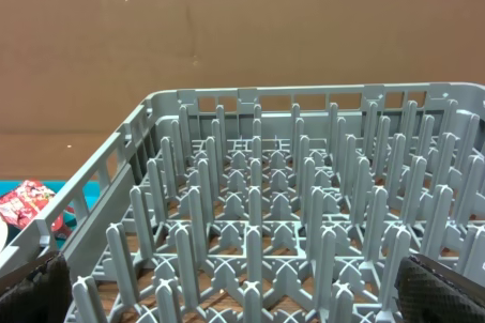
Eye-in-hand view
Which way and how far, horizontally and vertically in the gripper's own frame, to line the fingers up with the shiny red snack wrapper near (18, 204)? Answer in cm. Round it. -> Move the gripper 26 cm left and 16 cm down.
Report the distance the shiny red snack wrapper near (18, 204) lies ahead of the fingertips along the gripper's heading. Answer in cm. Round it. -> Close to 27 cm.
